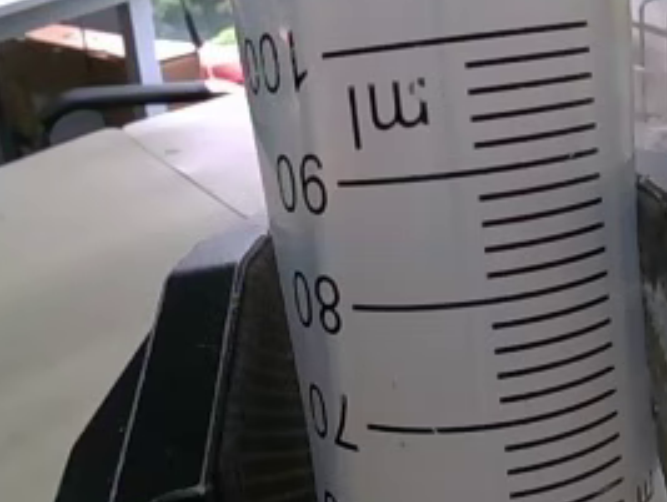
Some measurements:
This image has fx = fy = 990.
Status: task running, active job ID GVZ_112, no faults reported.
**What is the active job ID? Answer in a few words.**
GVZ_112

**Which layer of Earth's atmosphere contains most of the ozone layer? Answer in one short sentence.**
Most of the ozone layer is in the stratosphere.

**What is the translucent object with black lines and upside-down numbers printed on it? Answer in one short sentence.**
It is a large plastic syringe or similar measuring cylinder.

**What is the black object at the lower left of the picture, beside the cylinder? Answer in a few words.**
A gripper finger

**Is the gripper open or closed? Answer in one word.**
Closed

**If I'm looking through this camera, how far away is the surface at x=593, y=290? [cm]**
approximately 8.0 cm

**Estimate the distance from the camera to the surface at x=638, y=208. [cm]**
approximately 8.4 cm

